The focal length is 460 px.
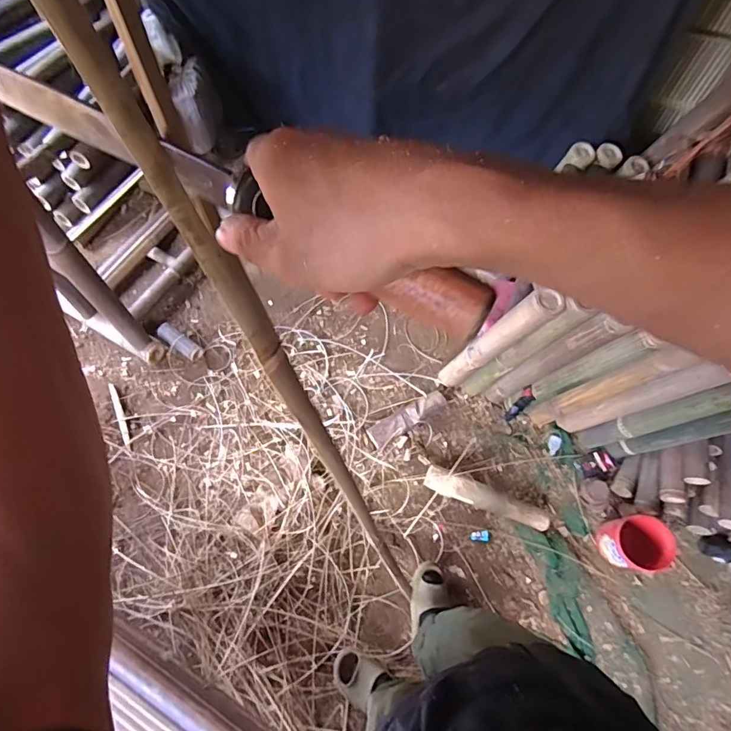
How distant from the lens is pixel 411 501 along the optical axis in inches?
55.11

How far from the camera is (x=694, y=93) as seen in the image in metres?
1.534

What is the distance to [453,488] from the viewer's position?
1363 mm

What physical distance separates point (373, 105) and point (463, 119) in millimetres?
351

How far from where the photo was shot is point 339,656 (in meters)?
1.177

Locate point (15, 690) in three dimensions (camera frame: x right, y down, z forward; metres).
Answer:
(-0.111, 0.103, 0.140)

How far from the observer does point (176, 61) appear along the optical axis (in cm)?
174.3

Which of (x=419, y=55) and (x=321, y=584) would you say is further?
(x=419, y=55)

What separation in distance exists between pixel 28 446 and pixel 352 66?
1952 millimetres

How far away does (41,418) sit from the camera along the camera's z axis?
0.470ft

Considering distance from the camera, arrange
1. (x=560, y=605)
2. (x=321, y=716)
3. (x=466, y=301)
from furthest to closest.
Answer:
(x=560, y=605), (x=321, y=716), (x=466, y=301)

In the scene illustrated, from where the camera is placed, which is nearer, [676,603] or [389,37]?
[676,603]

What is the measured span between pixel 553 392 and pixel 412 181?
1.315 metres

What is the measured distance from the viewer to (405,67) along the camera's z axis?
1.678 meters

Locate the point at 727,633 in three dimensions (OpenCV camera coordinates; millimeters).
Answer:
(970, 721, 1280)

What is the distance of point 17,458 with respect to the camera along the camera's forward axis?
0.135m

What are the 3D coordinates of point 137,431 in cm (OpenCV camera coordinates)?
(-75.0, 21.9, 147.8)

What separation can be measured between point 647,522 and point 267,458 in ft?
3.573

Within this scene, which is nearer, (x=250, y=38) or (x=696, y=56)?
(x=696, y=56)

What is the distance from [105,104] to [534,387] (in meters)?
1.351

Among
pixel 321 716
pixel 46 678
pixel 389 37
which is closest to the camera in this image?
pixel 46 678

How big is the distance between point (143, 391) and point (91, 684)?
59.91 inches

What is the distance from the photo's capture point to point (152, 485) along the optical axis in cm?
139.5
